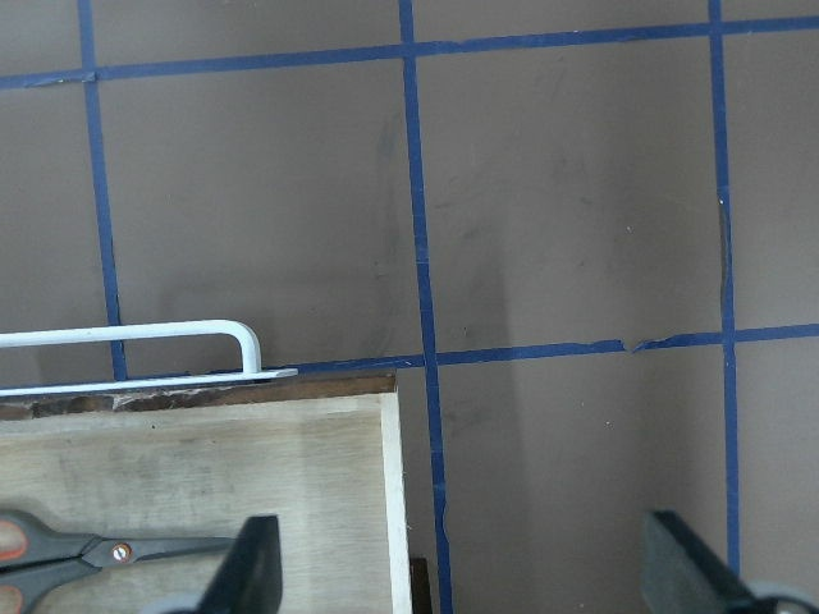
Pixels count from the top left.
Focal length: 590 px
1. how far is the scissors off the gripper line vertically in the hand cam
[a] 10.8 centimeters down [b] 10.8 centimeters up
a
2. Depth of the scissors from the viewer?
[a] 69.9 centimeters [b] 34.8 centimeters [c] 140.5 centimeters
b
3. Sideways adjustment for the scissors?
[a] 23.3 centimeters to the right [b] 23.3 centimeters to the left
b
